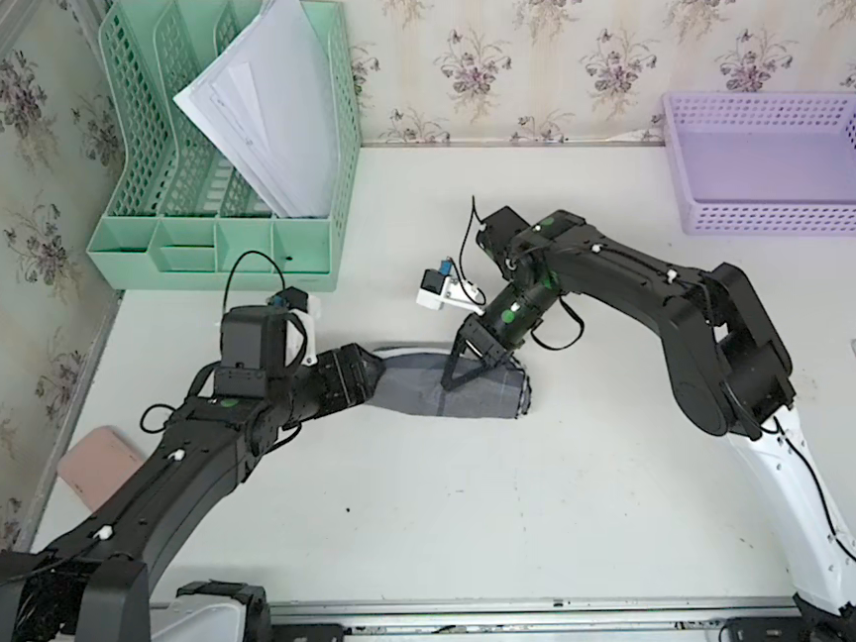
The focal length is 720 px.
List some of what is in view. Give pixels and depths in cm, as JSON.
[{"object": "purple plastic basket", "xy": [743, 162], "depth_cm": 123.5}, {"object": "green mesh file organizer", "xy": [192, 213], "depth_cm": 112.6}, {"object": "white paper sheets", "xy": [263, 97], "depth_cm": 97.0}]
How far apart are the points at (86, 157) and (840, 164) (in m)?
1.191
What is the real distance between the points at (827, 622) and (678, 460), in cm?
25.7
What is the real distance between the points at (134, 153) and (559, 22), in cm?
67.9
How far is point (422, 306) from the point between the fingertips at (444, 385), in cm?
10.4
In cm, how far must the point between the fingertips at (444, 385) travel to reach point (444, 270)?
14.4
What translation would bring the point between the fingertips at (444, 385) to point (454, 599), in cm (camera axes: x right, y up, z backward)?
1.7, -20.9, 11.1
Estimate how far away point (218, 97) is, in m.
0.922
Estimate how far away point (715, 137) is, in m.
1.254
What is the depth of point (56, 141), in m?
0.974
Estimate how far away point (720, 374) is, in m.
0.614
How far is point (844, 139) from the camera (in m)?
1.233
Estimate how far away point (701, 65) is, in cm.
117.0
